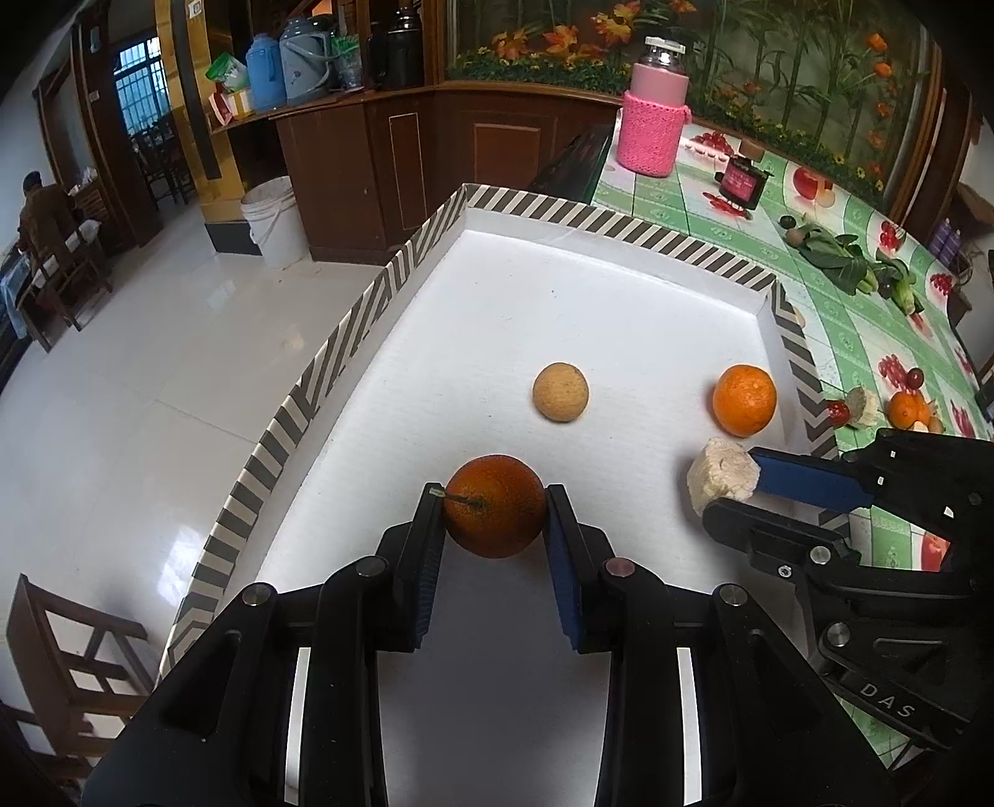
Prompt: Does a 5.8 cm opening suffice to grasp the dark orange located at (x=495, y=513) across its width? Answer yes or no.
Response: Yes

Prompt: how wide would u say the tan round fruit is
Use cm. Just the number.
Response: 2.4

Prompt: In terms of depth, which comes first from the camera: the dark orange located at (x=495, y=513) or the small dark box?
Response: dark orange

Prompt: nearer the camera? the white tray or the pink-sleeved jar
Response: white tray

